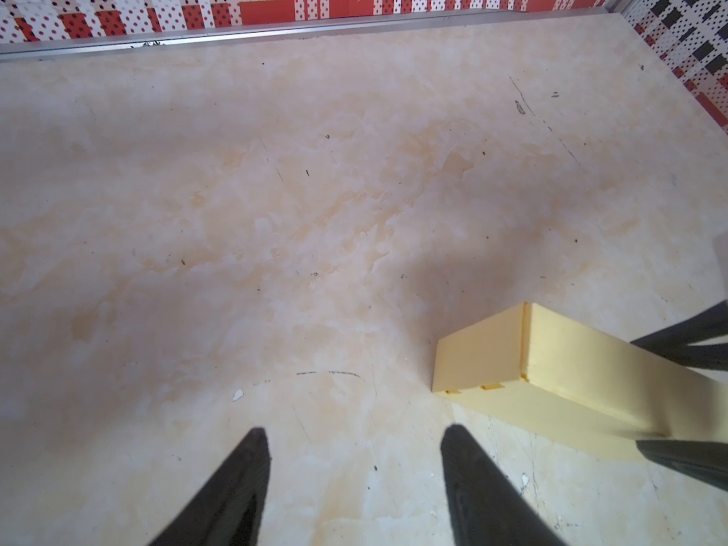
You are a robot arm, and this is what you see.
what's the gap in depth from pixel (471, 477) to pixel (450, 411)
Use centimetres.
16.9
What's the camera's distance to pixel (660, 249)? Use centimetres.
36.9
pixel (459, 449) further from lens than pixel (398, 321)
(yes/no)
No
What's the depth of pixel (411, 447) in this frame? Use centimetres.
22.8
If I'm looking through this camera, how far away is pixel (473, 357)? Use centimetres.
20.3
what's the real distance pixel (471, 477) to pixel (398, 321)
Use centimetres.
18.4
